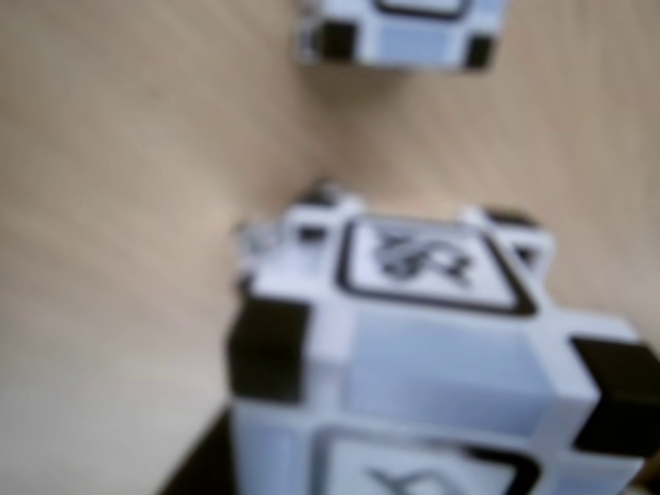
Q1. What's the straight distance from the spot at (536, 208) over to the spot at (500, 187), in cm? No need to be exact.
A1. 2cm

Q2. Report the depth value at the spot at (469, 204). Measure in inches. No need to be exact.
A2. 5in

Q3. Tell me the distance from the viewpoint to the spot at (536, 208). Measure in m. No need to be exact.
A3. 0.13m

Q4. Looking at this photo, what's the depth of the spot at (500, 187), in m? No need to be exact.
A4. 0.13m

